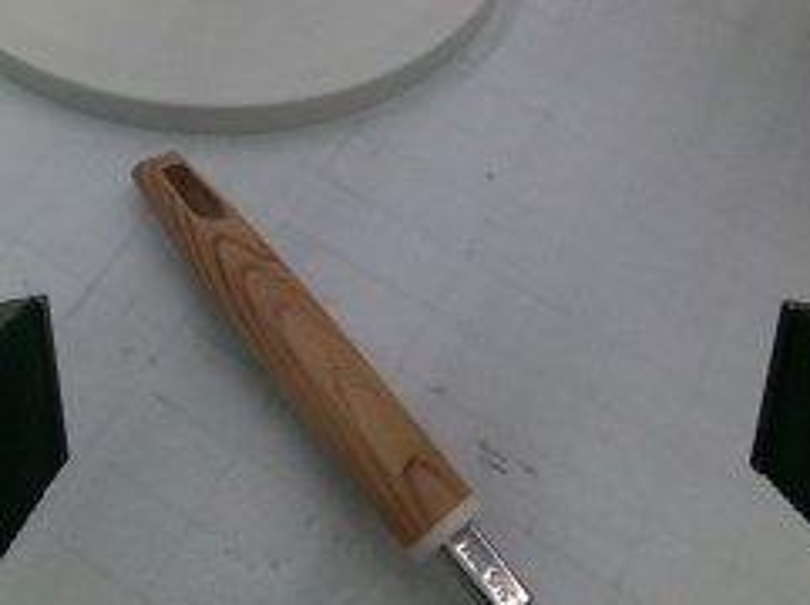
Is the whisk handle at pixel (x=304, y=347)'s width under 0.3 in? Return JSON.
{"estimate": false}
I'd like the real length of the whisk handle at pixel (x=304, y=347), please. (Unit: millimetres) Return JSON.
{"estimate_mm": 119}
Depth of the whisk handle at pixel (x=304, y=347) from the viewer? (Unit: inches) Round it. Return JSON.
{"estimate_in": 7}
